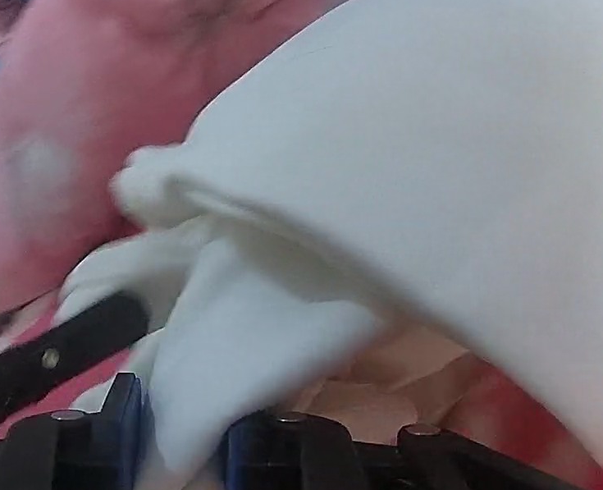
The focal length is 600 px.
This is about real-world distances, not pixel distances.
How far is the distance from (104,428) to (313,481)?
0.120 feet

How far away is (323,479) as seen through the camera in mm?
81

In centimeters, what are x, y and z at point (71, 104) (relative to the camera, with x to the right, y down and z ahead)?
(-18.3, -11.5, 47.0)

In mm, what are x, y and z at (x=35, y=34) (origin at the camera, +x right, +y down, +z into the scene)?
(-214, -176, 458)

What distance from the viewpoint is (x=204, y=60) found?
502mm

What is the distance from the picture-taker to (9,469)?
0.239 feet

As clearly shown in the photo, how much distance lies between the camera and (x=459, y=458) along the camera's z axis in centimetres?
8.8

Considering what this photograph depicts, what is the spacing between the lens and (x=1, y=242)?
527 millimetres

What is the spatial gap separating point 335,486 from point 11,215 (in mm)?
512

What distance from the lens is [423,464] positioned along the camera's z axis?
8.4cm

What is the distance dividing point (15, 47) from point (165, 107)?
0.145 metres

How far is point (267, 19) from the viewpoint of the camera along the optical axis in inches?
19.09

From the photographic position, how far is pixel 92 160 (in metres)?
0.493

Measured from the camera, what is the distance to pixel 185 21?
472 millimetres

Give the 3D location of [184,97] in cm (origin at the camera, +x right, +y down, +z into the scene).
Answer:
(-9.5, -12.4, 50.1)

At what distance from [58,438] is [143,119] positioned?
0.437 m
